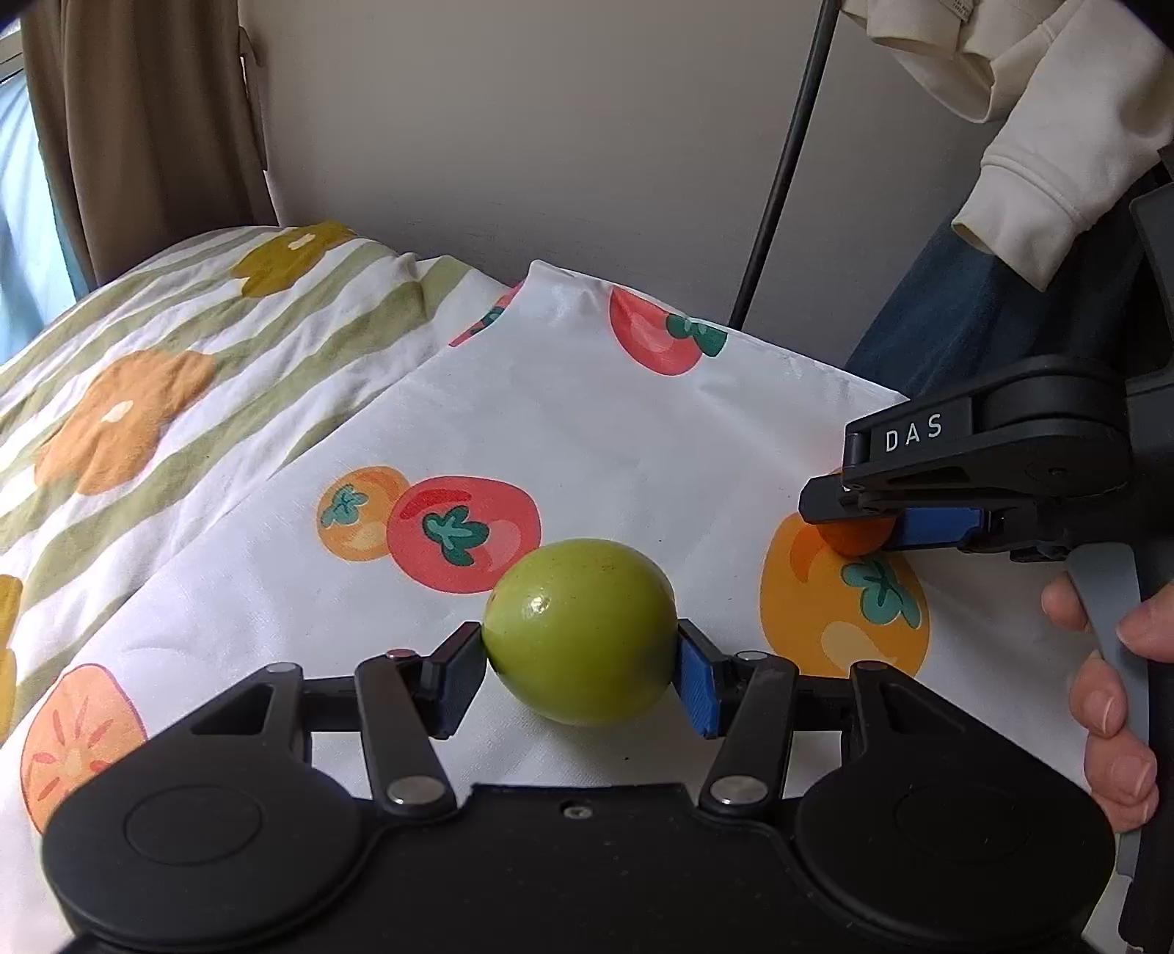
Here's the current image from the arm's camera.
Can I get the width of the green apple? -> 4.9 cm.
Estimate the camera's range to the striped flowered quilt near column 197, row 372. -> 55.4 cm.
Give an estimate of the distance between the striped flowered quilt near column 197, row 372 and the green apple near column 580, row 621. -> 67.4 cm.
